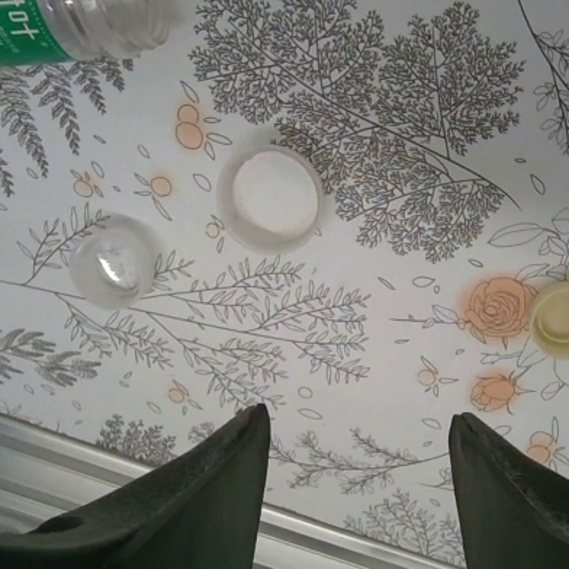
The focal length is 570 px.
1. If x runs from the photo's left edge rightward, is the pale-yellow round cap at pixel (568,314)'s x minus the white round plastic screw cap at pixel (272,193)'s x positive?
Yes
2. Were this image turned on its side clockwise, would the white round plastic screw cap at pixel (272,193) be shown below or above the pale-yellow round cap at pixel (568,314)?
Above
